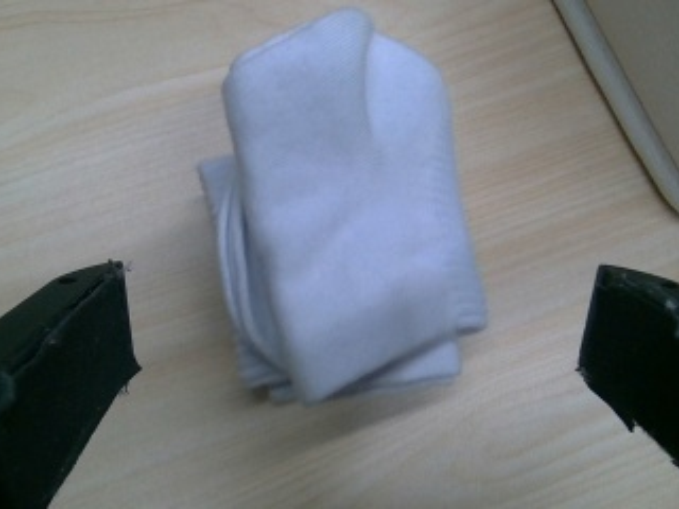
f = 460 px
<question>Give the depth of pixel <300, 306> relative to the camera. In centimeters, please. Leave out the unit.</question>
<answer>11.6</answer>
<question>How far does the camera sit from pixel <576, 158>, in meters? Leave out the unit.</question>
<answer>0.183</answer>
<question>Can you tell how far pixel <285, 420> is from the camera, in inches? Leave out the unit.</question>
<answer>5.8</answer>
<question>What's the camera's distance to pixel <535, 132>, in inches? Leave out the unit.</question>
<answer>7.2</answer>
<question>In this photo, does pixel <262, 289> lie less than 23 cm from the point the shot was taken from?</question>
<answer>yes</answer>
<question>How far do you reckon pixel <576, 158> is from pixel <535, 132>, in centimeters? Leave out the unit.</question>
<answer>1.8</answer>
